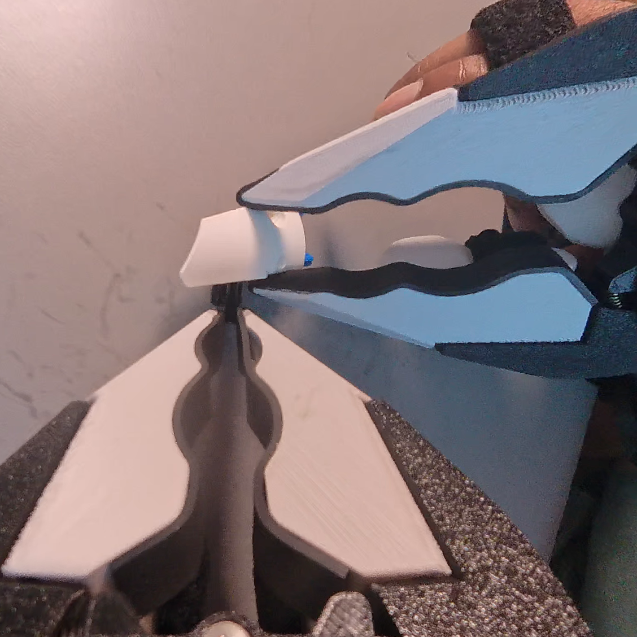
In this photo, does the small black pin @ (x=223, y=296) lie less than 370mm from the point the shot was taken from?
Yep.
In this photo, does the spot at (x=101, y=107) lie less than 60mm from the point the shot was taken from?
Nope.
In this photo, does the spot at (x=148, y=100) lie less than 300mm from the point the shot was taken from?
Yep.
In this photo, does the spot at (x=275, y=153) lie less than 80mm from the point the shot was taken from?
Nope.
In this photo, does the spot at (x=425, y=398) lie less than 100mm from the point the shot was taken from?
Nope.
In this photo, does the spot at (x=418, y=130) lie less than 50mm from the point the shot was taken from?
Nope.
